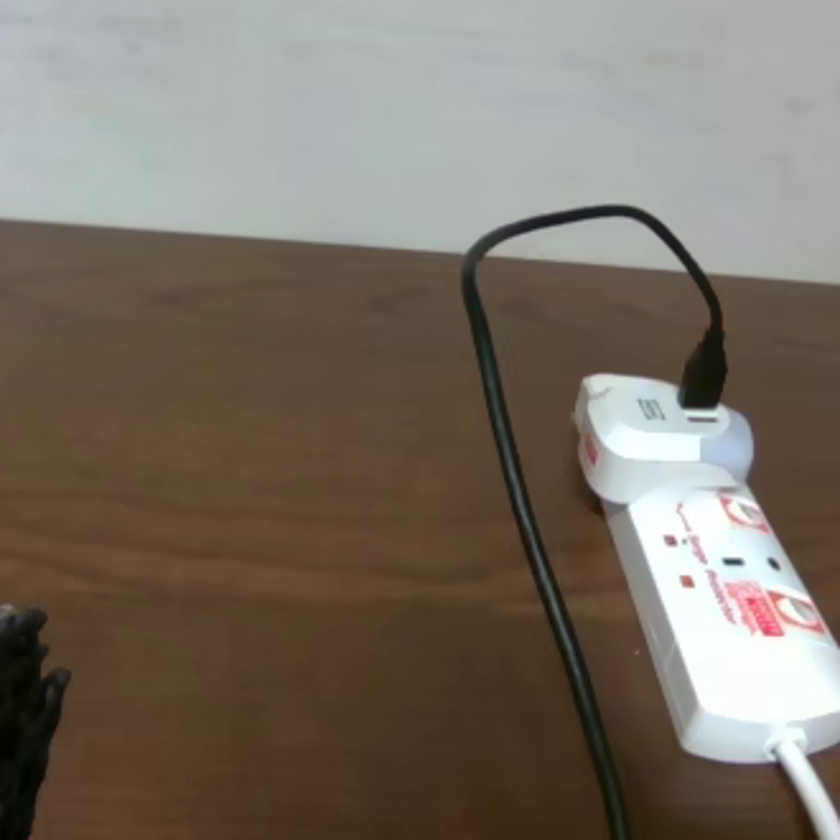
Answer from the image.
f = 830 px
Q1. With the gripper opened to 10 centimetres, will the white adapter at (754, 673) fit between the fingers? Return a boolean.
A1. True

